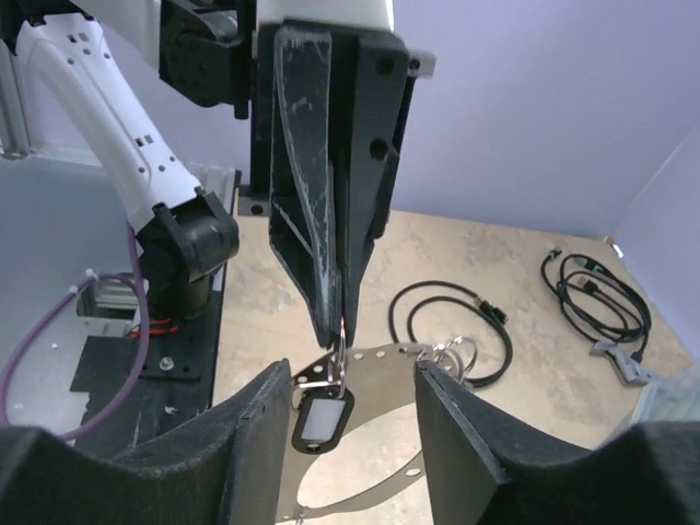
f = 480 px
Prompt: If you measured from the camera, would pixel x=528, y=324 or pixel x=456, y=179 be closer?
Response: Pixel x=528, y=324 is closer to the camera.

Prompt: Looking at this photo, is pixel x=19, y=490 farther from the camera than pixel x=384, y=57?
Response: no

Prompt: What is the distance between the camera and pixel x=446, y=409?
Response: Close to 9.6 cm.

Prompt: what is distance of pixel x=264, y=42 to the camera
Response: Approximately 19.2 cm.

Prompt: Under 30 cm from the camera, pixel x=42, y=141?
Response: no

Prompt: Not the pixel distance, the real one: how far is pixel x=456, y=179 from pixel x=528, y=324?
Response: That's roughly 28.1 cm.

